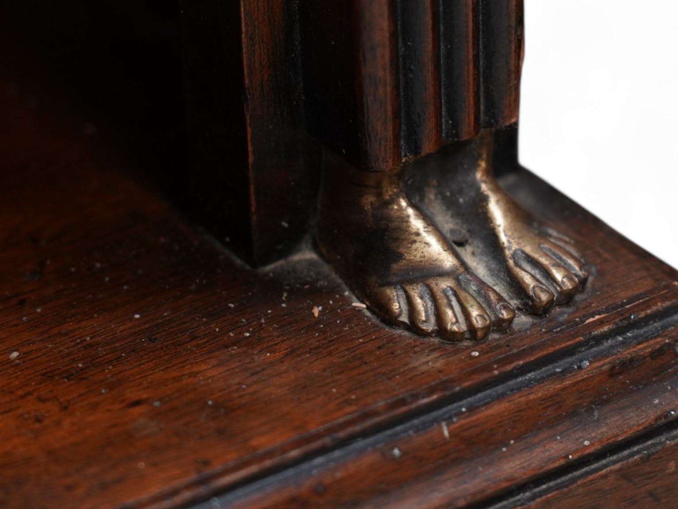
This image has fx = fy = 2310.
**What's the brass foot terminal at column 441, row 243's width?**
around 45mm

**Need depth of the brass foot terminal at column 441, row 243 from the camera.**
around 382mm

